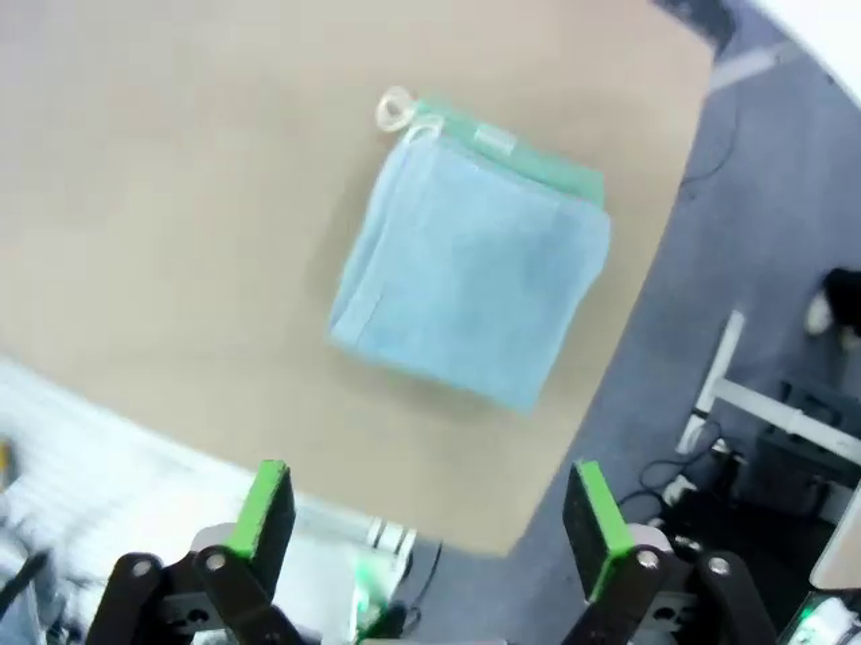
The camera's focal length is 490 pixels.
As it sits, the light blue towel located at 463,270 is 5.5 cm tall.
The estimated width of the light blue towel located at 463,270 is 17.3 cm.
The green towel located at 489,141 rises 2.4 cm from the table.
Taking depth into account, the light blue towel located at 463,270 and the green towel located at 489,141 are 11.0 cm apart.
